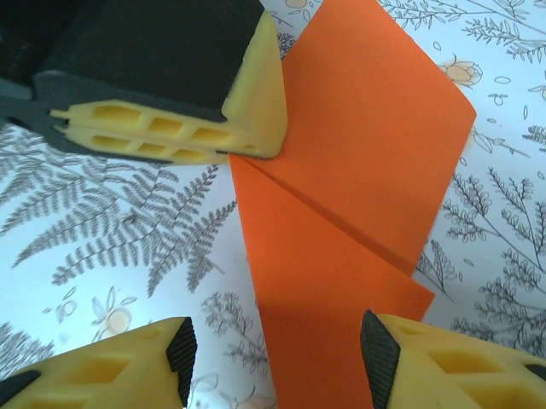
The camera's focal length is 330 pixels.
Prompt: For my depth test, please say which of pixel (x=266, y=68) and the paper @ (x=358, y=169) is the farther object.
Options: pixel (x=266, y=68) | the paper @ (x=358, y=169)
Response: the paper @ (x=358, y=169)

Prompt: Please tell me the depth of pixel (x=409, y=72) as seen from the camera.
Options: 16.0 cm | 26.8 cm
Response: 16.0 cm

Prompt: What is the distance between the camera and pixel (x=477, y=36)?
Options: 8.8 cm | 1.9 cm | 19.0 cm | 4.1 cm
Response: 19.0 cm

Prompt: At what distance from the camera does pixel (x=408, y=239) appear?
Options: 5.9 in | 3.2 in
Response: 5.9 in

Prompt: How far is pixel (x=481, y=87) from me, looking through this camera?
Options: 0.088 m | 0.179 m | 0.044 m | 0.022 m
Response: 0.179 m

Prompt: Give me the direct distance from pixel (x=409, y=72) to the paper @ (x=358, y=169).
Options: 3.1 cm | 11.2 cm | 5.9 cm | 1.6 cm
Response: 5.9 cm

